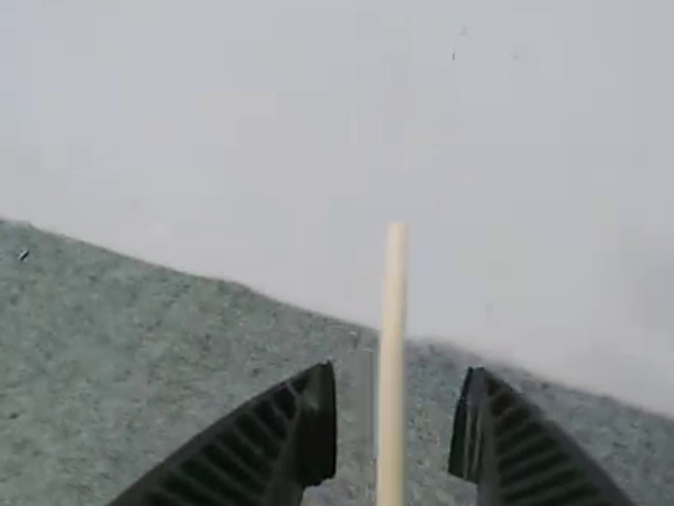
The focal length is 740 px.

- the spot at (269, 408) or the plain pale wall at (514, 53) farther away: the plain pale wall at (514, 53)
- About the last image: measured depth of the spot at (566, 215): 13.6 inches
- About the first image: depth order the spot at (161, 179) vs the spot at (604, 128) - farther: the spot at (161, 179)
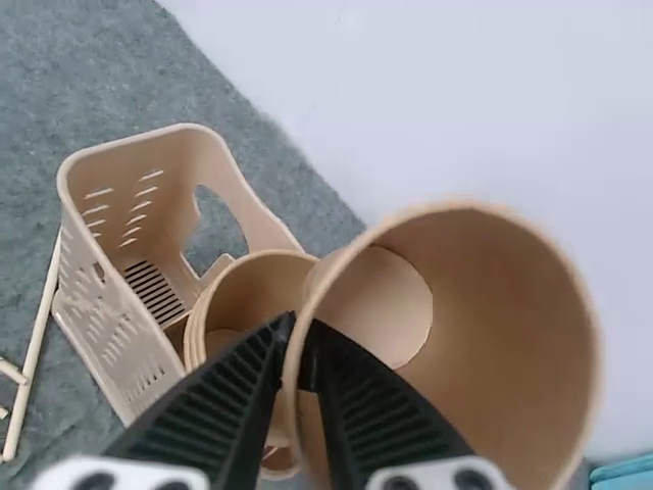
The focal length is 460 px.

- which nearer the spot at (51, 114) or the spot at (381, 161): the spot at (51, 114)
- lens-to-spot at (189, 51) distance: 18.1 inches
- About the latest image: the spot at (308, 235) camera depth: 17.2 inches
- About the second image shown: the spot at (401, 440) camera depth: 3.3 inches
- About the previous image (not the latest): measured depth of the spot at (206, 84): 15.3 inches
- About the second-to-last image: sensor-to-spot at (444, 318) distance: 16.7 inches
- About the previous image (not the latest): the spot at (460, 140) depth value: 13.5 inches
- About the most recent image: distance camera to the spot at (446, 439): 3.3 inches
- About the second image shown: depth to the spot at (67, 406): 11.1 inches
